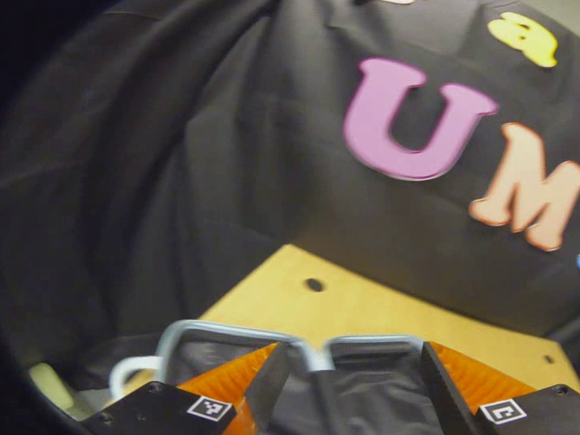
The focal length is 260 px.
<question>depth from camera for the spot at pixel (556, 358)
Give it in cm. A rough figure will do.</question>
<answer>38</answer>
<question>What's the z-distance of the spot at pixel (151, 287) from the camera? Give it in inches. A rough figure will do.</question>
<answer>31</answer>
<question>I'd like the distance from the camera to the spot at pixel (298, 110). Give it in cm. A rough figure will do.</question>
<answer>60</answer>
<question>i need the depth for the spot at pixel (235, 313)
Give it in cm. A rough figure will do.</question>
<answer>48</answer>
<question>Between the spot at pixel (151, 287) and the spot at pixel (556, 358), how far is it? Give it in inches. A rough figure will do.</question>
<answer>58</answer>
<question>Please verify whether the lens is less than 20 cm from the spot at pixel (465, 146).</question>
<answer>no</answer>
